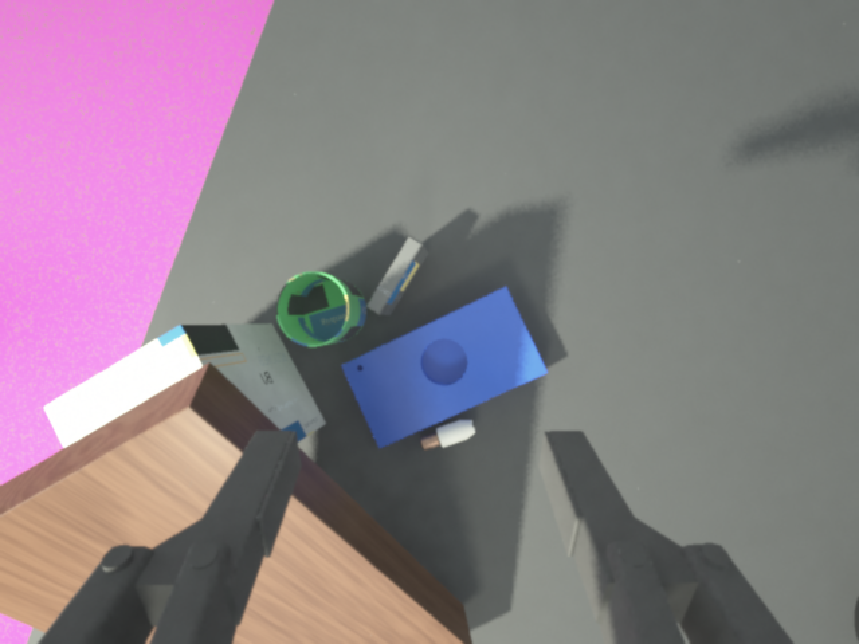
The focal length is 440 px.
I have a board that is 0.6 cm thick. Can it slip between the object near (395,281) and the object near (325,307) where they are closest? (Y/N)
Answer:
Y.
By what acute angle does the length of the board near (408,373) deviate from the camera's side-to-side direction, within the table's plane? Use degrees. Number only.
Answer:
25
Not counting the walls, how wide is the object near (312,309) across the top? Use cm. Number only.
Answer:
4.5
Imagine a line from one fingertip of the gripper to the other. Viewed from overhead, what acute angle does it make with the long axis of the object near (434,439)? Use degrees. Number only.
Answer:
21
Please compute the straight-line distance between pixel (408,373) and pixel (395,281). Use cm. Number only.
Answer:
6.5
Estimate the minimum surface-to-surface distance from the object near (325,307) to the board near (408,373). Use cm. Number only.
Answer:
1.5
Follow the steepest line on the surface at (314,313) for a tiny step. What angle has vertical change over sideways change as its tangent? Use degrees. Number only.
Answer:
0
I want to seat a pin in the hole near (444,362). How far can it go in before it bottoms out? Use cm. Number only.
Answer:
1.0
